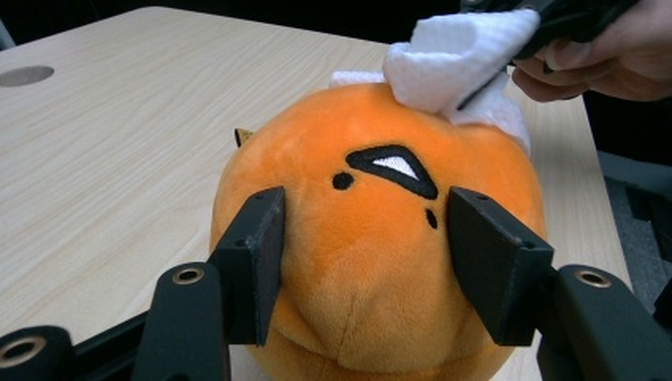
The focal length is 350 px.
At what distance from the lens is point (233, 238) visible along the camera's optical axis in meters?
0.069

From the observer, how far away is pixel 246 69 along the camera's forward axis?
36.1cm

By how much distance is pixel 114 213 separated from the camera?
206 millimetres

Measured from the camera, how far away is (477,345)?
8.6cm

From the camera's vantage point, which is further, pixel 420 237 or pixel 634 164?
pixel 634 164

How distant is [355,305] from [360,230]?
0.057 ft

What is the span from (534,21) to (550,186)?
0.147 metres

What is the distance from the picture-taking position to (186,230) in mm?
197

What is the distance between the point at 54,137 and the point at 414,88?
11.02 inches

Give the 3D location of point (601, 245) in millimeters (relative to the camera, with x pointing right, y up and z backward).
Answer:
(156, -32, -201)

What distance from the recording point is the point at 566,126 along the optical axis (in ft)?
0.984

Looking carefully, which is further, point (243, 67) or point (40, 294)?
point (243, 67)

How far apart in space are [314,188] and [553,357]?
64 mm

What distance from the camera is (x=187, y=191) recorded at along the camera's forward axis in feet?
0.726

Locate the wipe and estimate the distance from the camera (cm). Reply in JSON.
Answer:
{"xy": [452, 64], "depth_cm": 11.5}

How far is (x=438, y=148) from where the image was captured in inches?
3.82

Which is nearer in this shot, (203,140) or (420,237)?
(420,237)

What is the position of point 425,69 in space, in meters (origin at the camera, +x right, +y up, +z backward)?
(0.031, 0.042, -0.118)

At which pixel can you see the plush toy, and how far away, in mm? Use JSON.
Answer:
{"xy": [365, 302], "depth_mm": 80}
